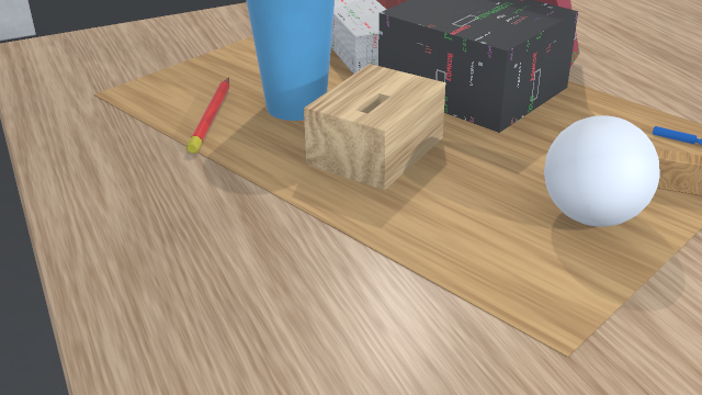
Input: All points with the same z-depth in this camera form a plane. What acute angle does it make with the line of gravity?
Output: 33°
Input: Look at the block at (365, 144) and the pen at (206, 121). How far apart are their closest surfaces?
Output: 8 cm
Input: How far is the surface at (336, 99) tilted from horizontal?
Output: 0°
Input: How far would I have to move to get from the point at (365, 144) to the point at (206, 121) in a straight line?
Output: 15 cm
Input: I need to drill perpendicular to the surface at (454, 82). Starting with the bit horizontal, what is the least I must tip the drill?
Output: 0°
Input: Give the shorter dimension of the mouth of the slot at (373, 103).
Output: 1 cm
